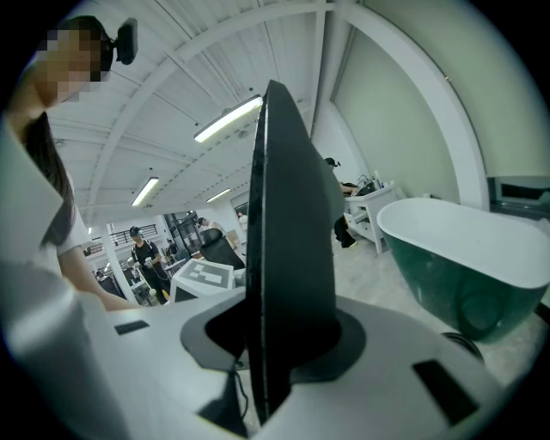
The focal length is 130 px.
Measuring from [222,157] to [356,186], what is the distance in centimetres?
308.9

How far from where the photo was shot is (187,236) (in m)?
4.725

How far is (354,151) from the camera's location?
1842mm

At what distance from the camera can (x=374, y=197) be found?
1289 mm

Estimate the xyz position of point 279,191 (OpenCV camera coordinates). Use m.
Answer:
(0.002, -0.014, 0.062)

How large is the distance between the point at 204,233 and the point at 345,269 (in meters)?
1.698

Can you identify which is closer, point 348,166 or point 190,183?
point 348,166

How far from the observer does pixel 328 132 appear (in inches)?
90.15

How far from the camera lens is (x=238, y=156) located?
10.896 feet

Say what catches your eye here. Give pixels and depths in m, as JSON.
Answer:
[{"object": "black monitor", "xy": [287, 215], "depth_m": 0.061}]

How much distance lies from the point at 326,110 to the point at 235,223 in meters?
4.358

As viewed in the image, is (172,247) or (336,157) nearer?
(336,157)

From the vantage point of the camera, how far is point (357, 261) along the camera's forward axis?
148.3 centimetres

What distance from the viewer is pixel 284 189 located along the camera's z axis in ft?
0.203

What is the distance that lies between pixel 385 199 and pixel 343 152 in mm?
1358

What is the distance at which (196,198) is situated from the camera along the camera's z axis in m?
4.150

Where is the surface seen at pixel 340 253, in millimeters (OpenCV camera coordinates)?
(1004, 514, 1866)

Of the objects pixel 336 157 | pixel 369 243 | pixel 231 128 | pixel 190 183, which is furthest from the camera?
pixel 190 183
